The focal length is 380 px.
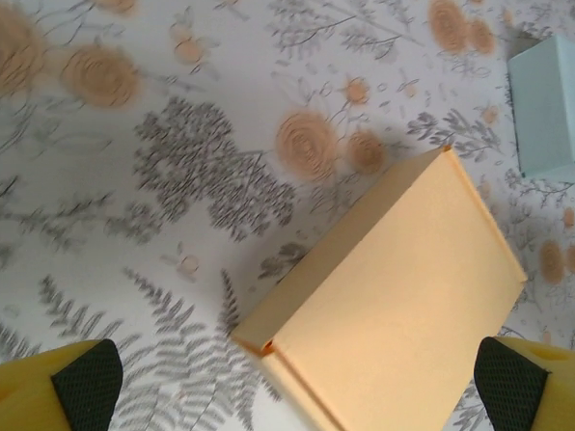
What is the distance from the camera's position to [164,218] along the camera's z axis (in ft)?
0.555

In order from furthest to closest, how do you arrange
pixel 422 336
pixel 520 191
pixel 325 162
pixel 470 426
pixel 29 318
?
pixel 520 191 > pixel 470 426 > pixel 325 162 > pixel 422 336 > pixel 29 318

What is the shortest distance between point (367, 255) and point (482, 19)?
0.866 feet

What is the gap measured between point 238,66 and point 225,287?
11.3 cm

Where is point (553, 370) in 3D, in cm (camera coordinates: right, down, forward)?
(5.0, 2.9, 6.9)

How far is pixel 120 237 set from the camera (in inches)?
6.28

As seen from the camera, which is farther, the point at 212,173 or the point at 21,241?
the point at 212,173

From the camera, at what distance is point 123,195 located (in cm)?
16.2

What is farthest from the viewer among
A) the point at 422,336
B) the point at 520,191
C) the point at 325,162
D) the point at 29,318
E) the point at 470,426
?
the point at 520,191

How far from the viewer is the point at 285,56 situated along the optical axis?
0.211 m

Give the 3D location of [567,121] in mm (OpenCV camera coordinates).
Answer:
(213, -71, 281)

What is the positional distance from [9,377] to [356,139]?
200 mm

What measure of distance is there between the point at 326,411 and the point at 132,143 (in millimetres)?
141

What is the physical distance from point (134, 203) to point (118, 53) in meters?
0.068

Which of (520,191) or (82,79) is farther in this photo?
(520,191)

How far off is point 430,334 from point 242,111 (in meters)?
0.147

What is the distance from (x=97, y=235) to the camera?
155 millimetres

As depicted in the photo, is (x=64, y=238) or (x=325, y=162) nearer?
(x=64, y=238)

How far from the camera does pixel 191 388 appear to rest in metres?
0.167

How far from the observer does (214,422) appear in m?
0.170

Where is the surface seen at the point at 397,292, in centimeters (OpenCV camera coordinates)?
(5.2, 3.7, 17.7)

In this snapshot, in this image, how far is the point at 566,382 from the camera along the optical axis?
0.065m

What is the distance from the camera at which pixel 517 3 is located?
13.47 inches
